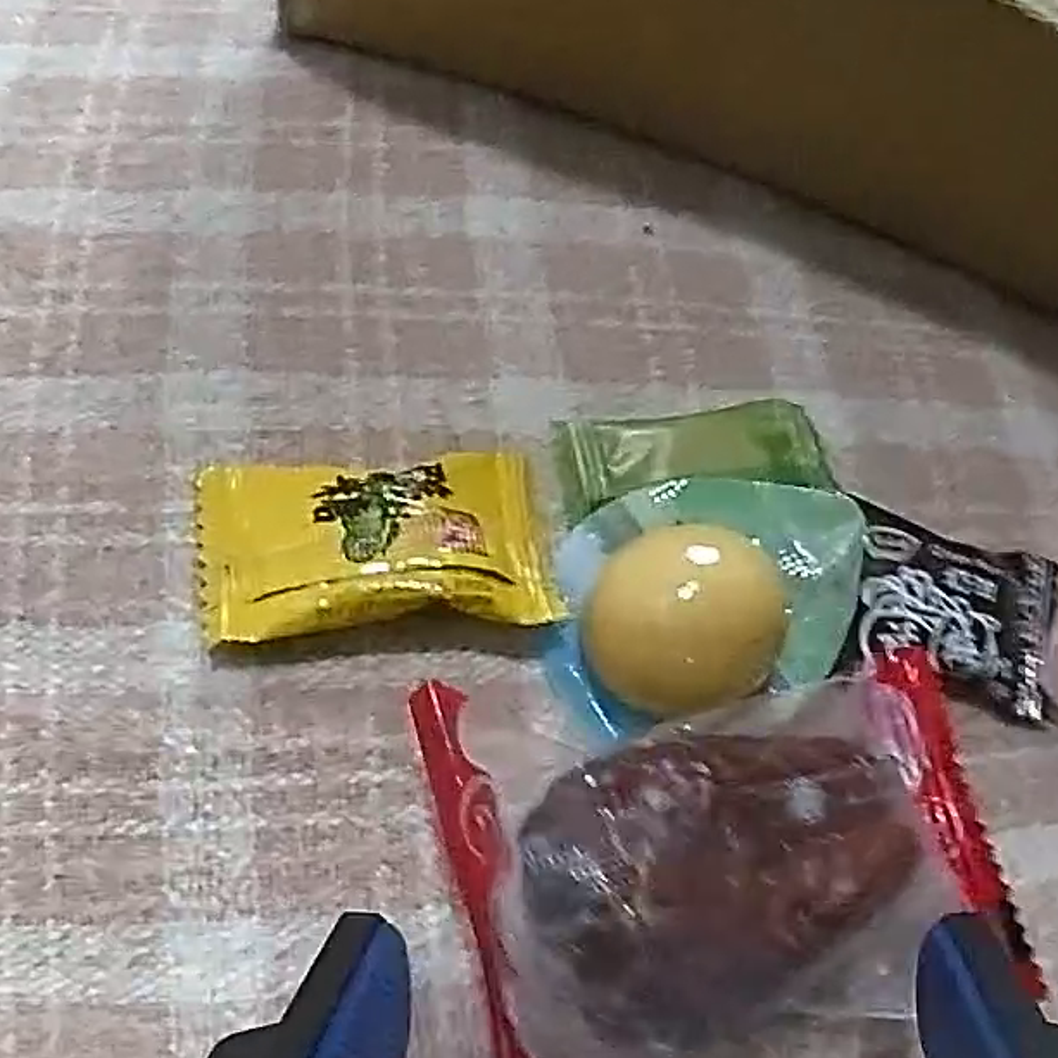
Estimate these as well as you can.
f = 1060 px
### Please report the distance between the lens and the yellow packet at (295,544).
Around 13.0 centimetres.

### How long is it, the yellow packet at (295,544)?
Around 4.7 centimetres.

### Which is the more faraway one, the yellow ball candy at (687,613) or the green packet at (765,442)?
The green packet.

